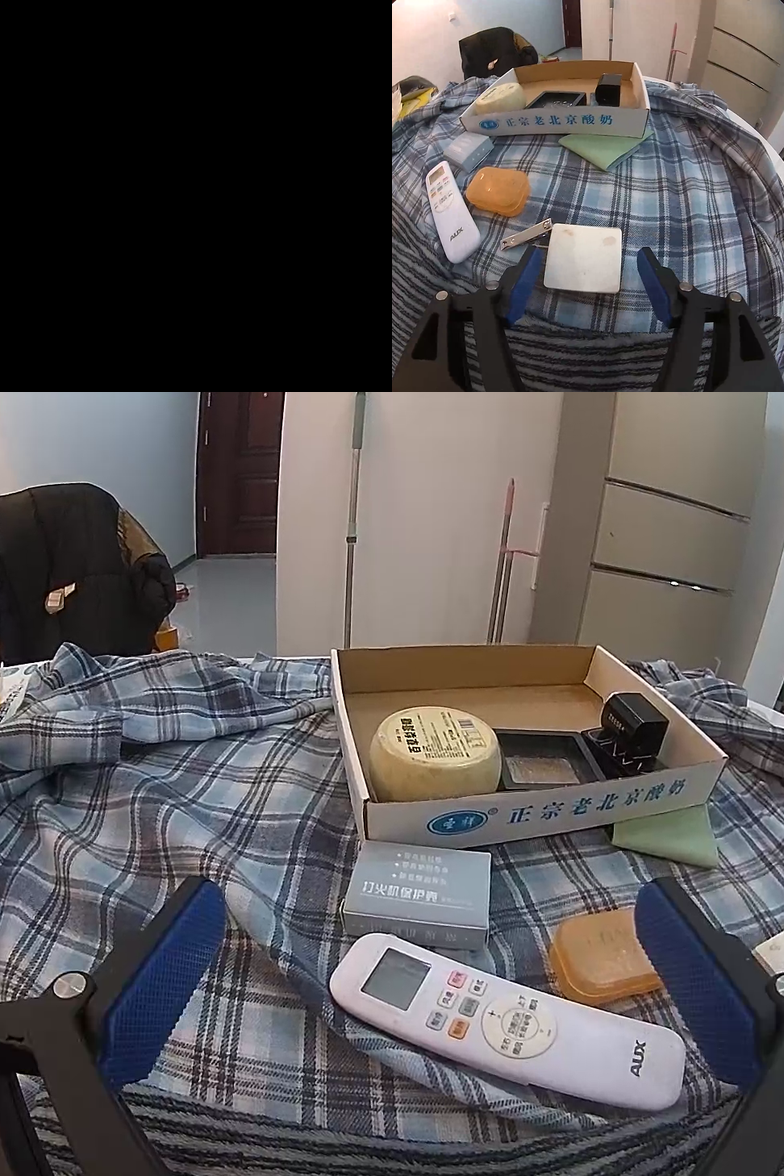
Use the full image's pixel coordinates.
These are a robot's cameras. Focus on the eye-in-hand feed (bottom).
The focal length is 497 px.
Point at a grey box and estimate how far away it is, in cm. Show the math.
Position in the image: (420, 894)
Edge pixels: (348, 887), (489, 904)
Size in pixels = sqrt((489 - 348)^2 + (904 - 887)^2) = 142 px
Real size ≈ 6.3 cm
Distance from the camera = focal length * real size / size in pixels = 497 * 6.3 / 142 = 22.1 cm
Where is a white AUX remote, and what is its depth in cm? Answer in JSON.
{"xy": [504, 1016], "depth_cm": 16.6}
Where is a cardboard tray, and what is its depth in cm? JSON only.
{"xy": [536, 814], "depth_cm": 26.1}
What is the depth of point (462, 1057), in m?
0.152
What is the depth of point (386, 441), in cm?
144.9
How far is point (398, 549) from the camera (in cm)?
164.3
